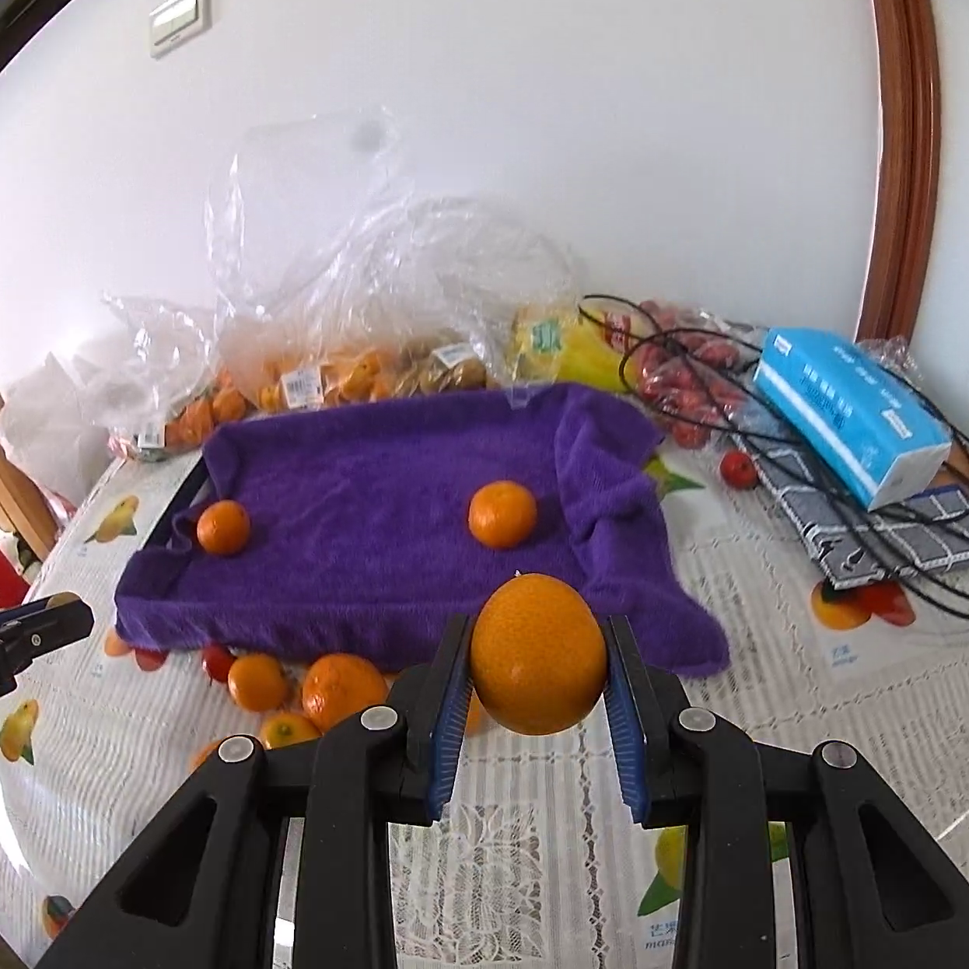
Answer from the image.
> Rejecting the object shown lower in the frame, which of the orange seen at (539, 652) or the blue tissue pack would be chosen?
The blue tissue pack.
> If the wrist camera were aimed at the blue tissue pack, which way should it pan to aim at the orange seen at (539, 652), left or right?
Left.
> Suppose a light puff of air blows the blue tissue pack slightly toward the camera's left. Do the blue tissue pack and the orange seen at (539, 652) end up closer together or further apart?
Closer together.
> If an opening were sized for the blue tissue pack but the orange seen at (539, 652) needed to pass through, would it be too narrow or too wide?
Too wide.
> Which one is the better candidate to be covered up by placing the other over it, the blue tissue pack or the orange seen at (539, 652)?
The orange.
> For an observer way out past the blue tissue pack and the orange seen at (539, 652), facing the camera, which would be the foreground object, the blue tissue pack or the orange seen at (539, 652)?
The blue tissue pack.
